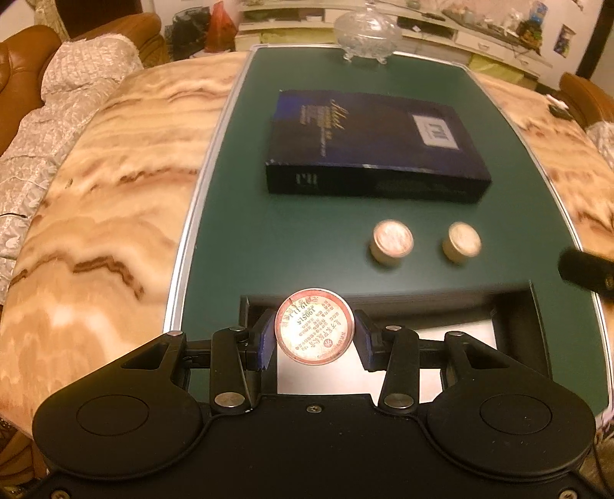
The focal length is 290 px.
How far apart are pixel (193,51) and pixel (101,145) in real space, point to point?
Answer:
The distance separating pixel (193,51) and pixel (101,145) is roughly 164.7 cm.
How far apart are pixel (236,310) and pixel (188,201) in real space, point to point?
Answer:
The distance separating pixel (236,310) and pixel (188,201) is roughly 16.9 cm.
How far apart are pixel (506,395) and pixel (131,168) in real space, point to point?
Answer:
The distance separating pixel (506,395) and pixel (131,168) is roughly 49.7 cm.
